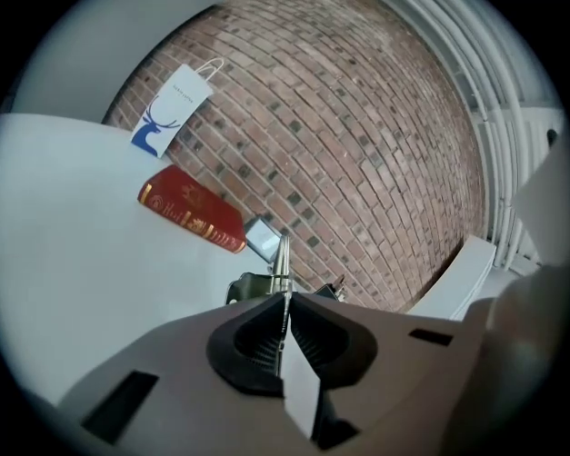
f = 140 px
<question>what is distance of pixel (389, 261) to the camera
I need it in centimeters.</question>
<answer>60.1 cm</answer>
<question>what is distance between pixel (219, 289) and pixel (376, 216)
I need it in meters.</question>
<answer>0.612 m</answer>
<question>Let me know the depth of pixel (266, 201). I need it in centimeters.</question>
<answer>47.4 cm</answer>
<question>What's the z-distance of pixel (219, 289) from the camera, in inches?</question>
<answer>9.4 in</answer>
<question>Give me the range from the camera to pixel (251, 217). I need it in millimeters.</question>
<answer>484 mm</answer>
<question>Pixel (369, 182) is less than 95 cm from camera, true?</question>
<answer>yes</answer>
